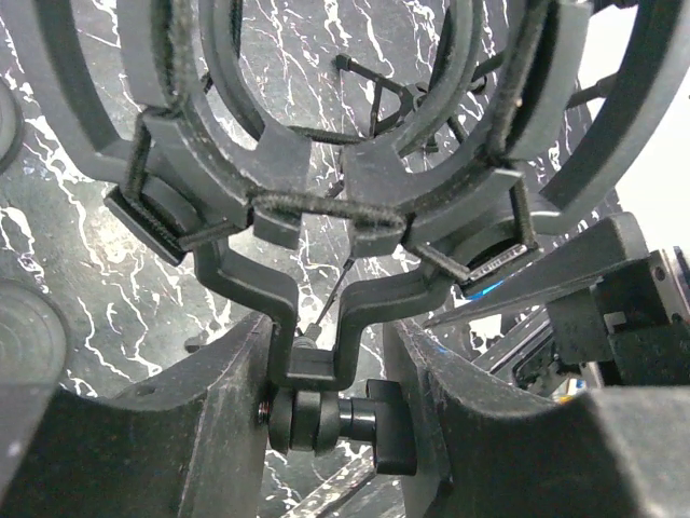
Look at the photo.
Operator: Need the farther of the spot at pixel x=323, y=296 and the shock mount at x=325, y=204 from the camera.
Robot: The spot at pixel x=323, y=296.
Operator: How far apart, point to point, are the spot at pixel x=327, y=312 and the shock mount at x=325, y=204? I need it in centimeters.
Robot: 39 centimeters.
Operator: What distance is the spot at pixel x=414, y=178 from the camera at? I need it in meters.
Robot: 0.08 meters.
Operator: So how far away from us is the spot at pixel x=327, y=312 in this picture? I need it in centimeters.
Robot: 46 centimeters.
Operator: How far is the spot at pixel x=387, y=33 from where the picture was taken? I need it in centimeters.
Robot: 50 centimeters.
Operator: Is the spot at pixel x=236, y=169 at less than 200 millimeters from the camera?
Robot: Yes.
